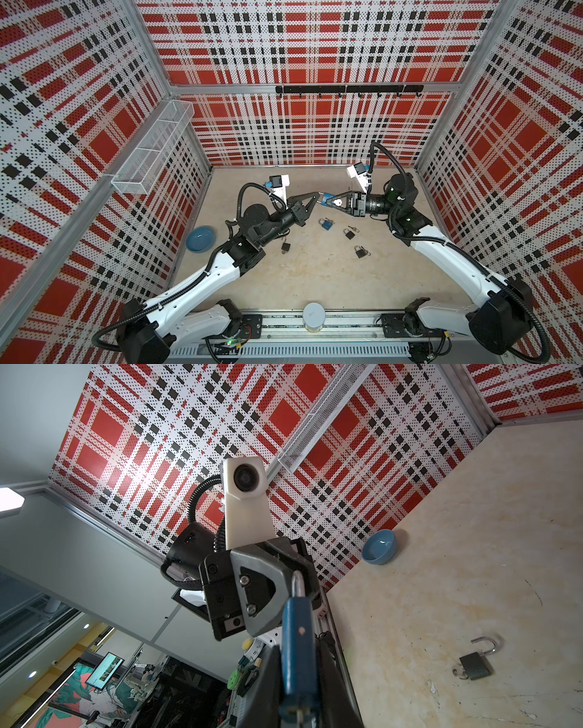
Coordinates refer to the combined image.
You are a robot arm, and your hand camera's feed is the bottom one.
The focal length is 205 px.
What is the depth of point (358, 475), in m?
0.688
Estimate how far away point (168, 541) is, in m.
0.736
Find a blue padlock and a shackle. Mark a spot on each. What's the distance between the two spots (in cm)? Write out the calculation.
Blue padlock: pixel (297, 641), depth: about 7.6 cm
Shackle: pixel (297, 584), depth: about 10.3 cm
Difference in the image plane: about 1.5 cm
Depth difference = 10.3 - 7.6 = 2.7 cm
Straight-line distance = sqrt(difference in the image plane^2 + depth difference^2) = sqrt(1.5^2 + 2.7^2) = 3.1 cm
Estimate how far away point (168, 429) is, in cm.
60.4
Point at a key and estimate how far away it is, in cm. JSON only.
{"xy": [300, 712], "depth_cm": 6.7}
